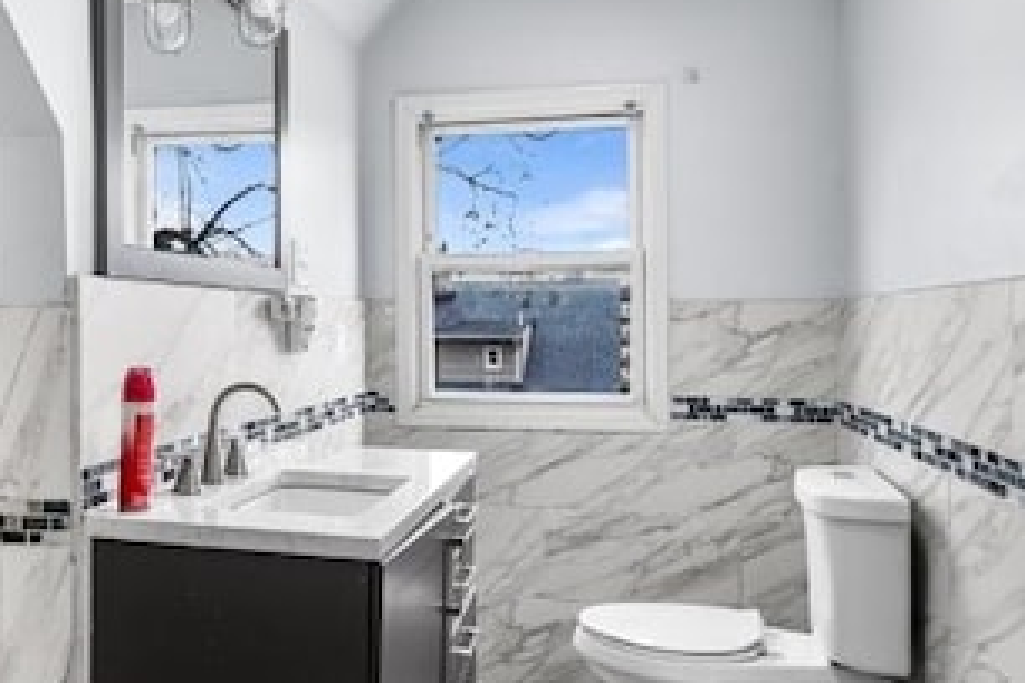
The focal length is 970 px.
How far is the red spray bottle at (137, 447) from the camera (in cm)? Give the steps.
Edges: (139, 365), (134, 511)
Actual size: about 25.2 cm
Apparent size = sqrt((139 - 134)^2 + (511 - 365)^2) = 146 px
Distance = focal length * actual size / apparent size = 970 * 25.2 / 146 = 167.4 cm
